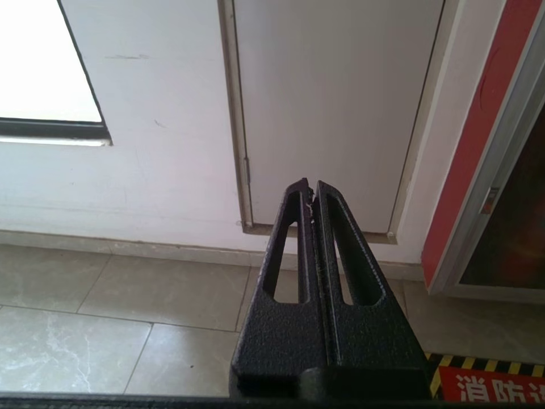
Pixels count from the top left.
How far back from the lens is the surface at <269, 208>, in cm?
134.8 cm

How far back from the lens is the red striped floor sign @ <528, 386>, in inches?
43.5 in

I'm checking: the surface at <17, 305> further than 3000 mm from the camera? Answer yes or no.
no

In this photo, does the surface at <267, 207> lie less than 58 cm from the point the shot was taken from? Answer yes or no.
no

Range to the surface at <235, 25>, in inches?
37.5 in

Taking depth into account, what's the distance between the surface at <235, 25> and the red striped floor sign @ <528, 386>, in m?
1.356 m

